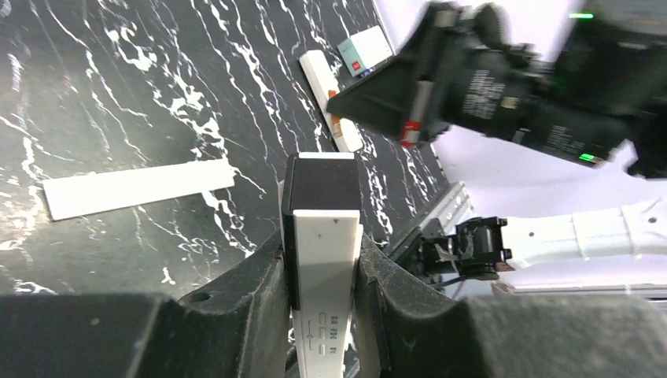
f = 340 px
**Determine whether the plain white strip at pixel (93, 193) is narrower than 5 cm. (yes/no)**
Yes

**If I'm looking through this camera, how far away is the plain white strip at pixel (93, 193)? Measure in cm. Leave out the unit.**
25.6

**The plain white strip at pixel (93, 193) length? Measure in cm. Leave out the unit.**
15.3

